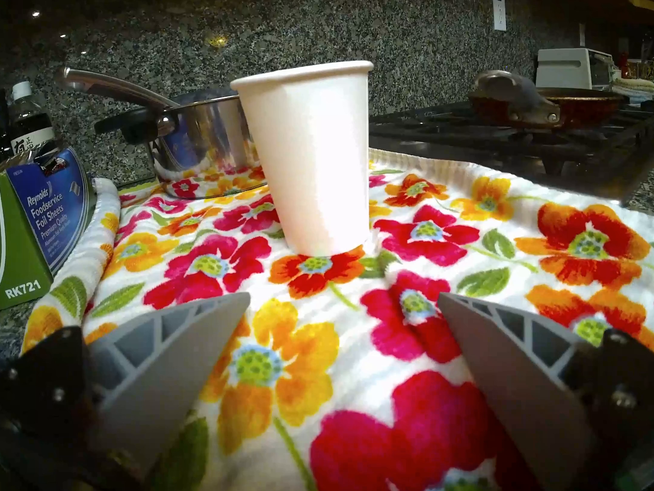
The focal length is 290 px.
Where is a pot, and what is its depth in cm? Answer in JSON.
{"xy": [199, 145], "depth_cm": 29.8}
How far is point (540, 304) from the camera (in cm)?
11.4
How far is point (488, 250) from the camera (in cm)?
16.2
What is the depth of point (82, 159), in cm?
43.5
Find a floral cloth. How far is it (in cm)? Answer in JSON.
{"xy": [341, 402], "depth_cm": 9.1}
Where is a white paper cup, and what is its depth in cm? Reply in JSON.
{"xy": [306, 114], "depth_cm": 13.9}
